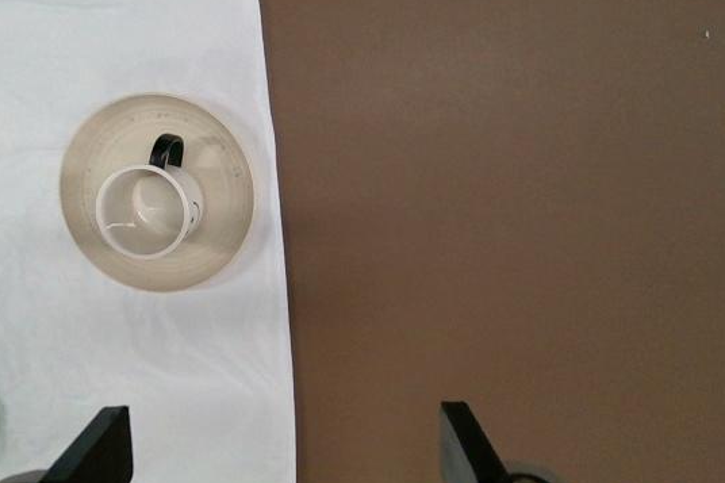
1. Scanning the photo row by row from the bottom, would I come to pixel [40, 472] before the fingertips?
yes
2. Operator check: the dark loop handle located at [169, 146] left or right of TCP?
left
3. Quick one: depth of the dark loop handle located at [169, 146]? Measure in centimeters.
~54.4 centimeters
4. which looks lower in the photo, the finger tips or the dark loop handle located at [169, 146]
the finger tips
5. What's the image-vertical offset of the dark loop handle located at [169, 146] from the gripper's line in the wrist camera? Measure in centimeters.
up by 9.4 centimeters
